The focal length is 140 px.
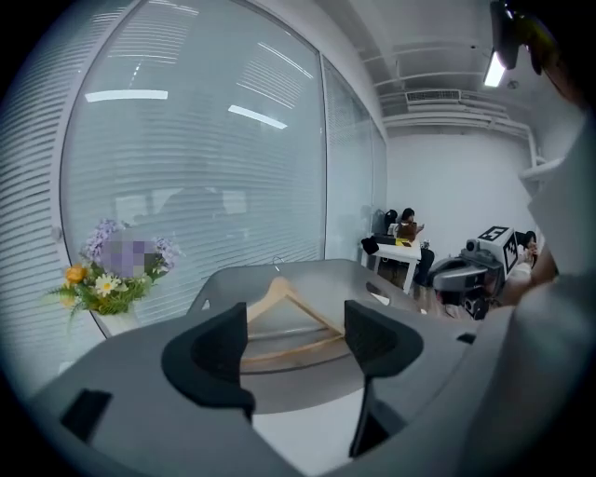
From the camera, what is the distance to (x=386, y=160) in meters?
2.20

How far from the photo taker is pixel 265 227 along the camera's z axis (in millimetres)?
555

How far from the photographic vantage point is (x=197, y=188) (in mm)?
347

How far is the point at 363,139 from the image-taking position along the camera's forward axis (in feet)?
4.11

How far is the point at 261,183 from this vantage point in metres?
0.51

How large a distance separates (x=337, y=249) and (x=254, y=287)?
84.0 cm

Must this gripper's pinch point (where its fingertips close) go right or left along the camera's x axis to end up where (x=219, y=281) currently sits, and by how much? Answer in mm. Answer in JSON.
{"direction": "left", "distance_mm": 185}

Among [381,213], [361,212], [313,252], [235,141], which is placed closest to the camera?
[235,141]

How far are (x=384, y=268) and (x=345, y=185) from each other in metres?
1.97

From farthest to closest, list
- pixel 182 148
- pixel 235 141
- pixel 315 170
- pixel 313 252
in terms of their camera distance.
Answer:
pixel 313 252 > pixel 315 170 > pixel 235 141 > pixel 182 148

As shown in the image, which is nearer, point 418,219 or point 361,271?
point 361,271

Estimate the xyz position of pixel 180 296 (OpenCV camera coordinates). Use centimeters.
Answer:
(-36.2, 19.0, 34.0)

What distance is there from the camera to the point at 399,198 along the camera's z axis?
2294 mm

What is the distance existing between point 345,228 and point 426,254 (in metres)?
1.70

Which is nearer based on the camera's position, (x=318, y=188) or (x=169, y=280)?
(x=169, y=280)

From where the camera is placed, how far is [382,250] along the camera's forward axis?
1.31 m

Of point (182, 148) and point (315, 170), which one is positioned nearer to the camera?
point (182, 148)

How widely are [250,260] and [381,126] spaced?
113.20 inches

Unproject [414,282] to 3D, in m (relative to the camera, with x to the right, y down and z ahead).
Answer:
(1.938, 0.783, 1.857)

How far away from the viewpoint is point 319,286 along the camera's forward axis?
372 millimetres

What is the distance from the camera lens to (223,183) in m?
0.40

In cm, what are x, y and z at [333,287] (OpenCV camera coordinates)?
(10.3, 14.8, 37.7)

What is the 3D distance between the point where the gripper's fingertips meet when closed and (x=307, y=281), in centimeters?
26.5

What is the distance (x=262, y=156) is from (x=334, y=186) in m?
0.57

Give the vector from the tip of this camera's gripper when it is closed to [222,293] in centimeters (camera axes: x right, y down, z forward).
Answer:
(-18.3, 8.3, 18.1)

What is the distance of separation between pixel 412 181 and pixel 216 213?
311.4 centimetres

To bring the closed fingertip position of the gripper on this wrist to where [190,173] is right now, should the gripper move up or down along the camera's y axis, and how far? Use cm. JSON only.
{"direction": "up", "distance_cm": 22.8}
